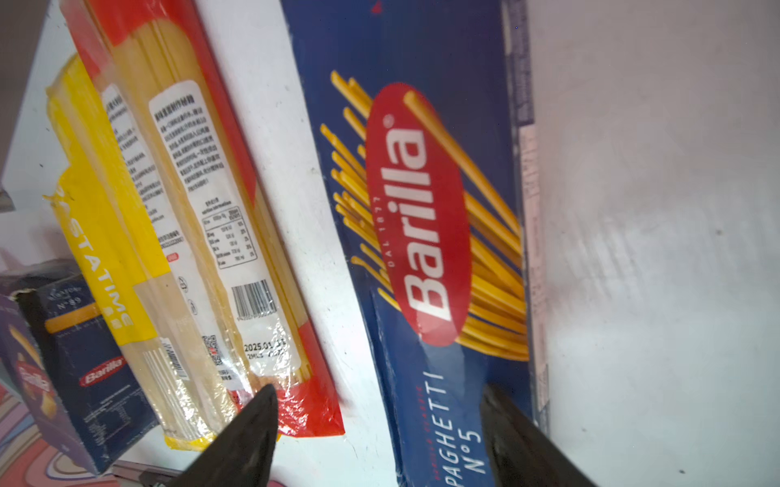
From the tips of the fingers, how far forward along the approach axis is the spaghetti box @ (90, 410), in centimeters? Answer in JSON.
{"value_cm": 11.2}
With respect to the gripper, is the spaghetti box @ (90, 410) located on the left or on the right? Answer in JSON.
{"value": "left"}
